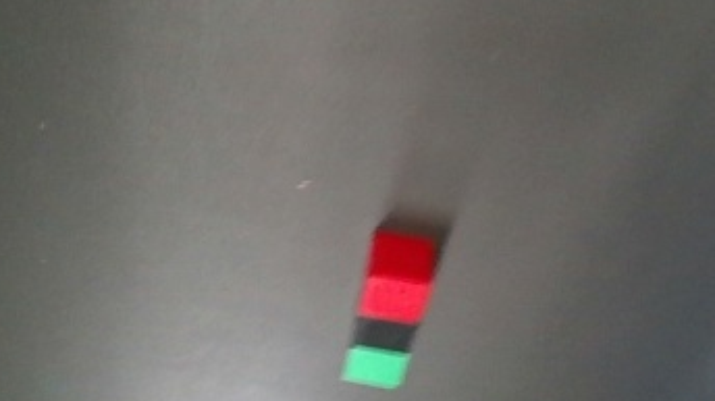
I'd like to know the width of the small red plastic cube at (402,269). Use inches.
Around 1.5 inches

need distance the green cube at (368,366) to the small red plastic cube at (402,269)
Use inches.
Around 3.9 inches

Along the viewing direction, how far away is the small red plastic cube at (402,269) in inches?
Around 17.7 inches

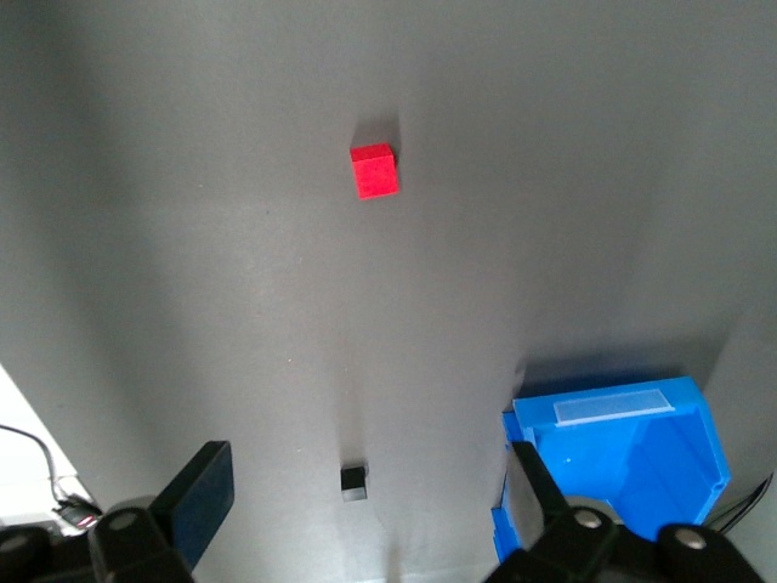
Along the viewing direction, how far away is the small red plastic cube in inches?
Around 15.6 inches

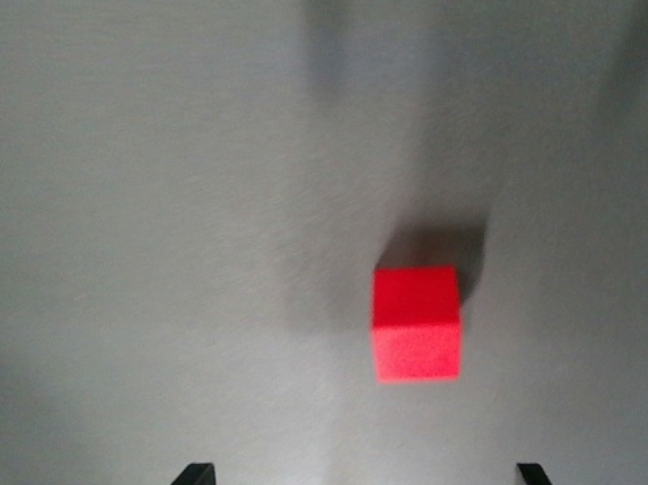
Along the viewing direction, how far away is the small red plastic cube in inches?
Around 7.7 inches

